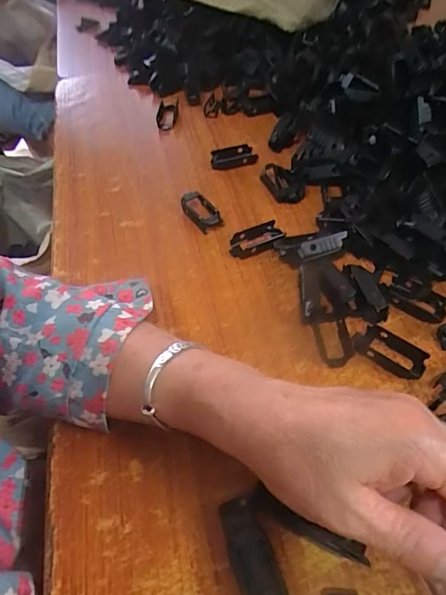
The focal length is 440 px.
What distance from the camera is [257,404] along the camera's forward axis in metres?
0.221

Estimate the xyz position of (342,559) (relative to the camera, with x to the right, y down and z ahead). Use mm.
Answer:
(64, 140, 236)

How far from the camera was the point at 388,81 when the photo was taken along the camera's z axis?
439 millimetres

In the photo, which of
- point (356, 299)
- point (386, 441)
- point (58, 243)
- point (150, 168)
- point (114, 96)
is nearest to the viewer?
point (386, 441)

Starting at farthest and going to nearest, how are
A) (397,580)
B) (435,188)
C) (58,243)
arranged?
(58,243) → (435,188) → (397,580)

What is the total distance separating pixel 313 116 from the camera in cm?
46.9

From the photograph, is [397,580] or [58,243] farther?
[58,243]

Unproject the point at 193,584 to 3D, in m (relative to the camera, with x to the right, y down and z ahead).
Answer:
(-0.016, 0.151, 0.232)

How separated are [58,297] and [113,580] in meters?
0.163

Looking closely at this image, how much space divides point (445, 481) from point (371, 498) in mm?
33

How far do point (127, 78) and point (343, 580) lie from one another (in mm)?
649

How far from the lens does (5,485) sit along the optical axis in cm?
27.1

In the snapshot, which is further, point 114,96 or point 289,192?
point 114,96

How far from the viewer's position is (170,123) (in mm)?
532

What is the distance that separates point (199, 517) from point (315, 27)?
657mm

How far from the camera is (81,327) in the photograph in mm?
261

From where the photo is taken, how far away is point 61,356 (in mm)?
256

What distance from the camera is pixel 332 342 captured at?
32.4 centimetres

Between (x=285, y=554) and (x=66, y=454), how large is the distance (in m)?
0.145

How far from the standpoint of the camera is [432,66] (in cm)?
40.8

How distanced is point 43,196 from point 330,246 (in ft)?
1.722

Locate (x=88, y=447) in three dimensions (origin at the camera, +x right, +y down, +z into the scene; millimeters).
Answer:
(-86, 96, 282)

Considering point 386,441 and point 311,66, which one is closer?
point 386,441
